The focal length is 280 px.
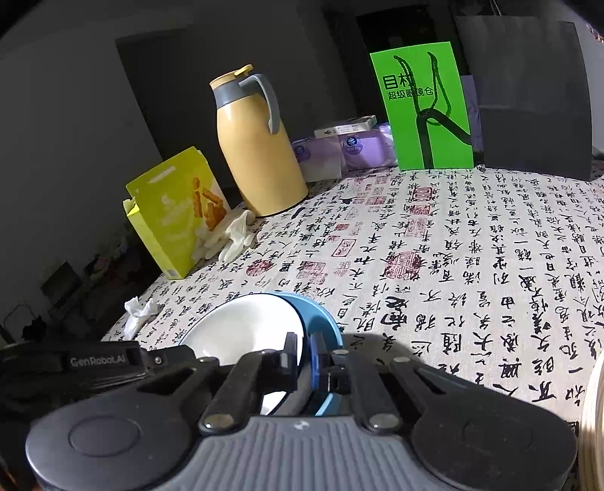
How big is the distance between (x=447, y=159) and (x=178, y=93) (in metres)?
2.960

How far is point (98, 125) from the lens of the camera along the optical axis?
70.36 inches

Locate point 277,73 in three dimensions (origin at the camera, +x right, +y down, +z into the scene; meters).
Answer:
(-0.265, -2.106, 2.414)

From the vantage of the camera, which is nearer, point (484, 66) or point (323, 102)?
point (484, 66)

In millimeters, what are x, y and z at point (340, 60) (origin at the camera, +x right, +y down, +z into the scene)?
(479, -2715, 2808)

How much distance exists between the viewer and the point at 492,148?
17.77 inches

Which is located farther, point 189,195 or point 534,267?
point 189,195

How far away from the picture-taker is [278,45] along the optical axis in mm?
2187

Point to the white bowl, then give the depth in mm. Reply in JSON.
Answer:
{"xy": [245, 328], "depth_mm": 202}

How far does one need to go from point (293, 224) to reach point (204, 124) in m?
2.769

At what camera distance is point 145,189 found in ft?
1.422

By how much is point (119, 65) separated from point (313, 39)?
205.0 centimetres

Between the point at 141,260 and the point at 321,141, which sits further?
the point at 141,260

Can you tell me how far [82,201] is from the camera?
1795mm

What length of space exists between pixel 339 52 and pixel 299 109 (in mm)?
1246

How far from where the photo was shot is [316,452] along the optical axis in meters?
0.050

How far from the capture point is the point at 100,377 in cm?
11.3

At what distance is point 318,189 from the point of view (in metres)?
0.649

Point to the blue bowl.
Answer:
(324, 325)
